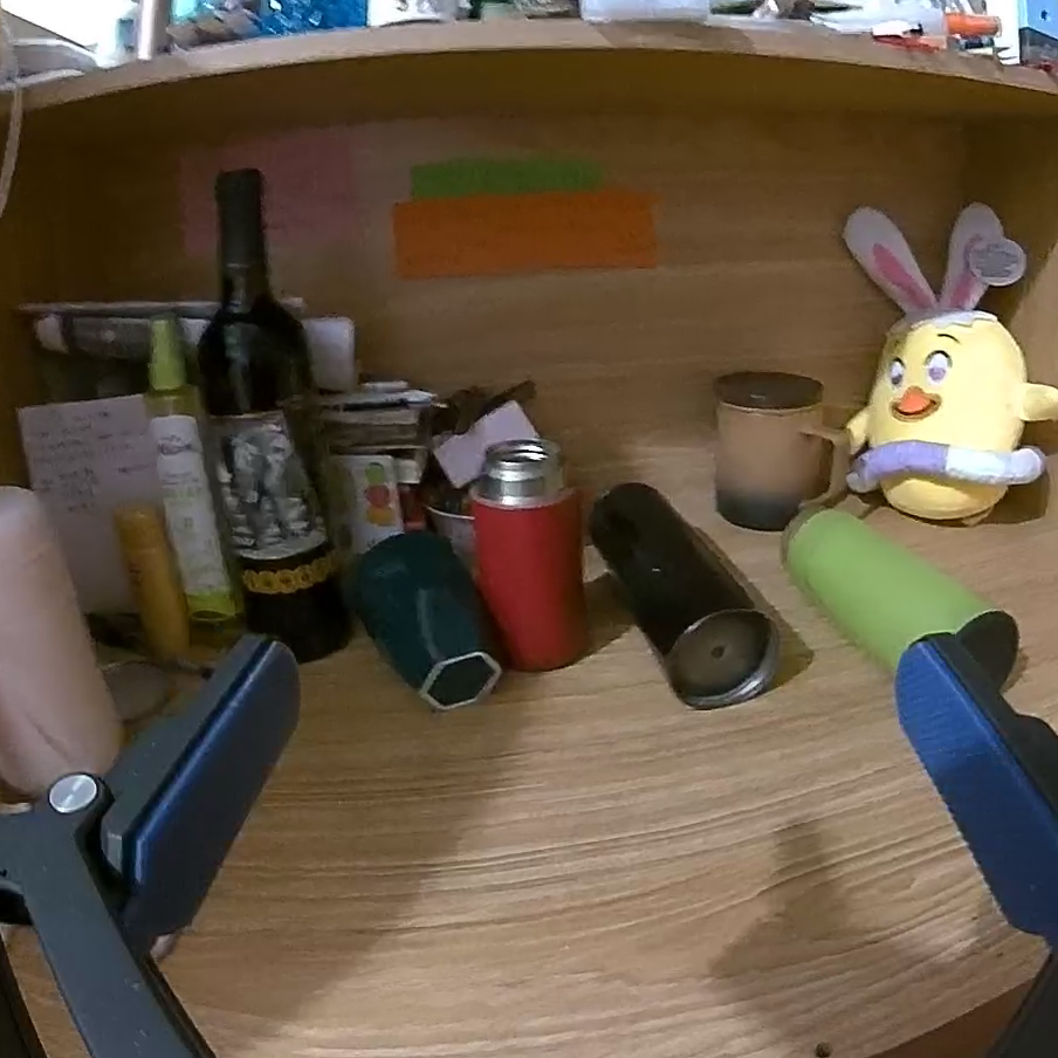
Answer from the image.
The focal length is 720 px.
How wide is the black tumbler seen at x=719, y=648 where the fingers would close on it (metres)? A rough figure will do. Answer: 0.06 metres
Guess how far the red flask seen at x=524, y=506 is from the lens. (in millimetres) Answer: 371 millimetres
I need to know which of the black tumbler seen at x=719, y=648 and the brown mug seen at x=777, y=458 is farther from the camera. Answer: The brown mug
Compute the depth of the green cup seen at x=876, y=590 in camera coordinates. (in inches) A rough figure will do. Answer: 15 inches
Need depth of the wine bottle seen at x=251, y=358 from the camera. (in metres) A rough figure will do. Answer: 0.36 metres
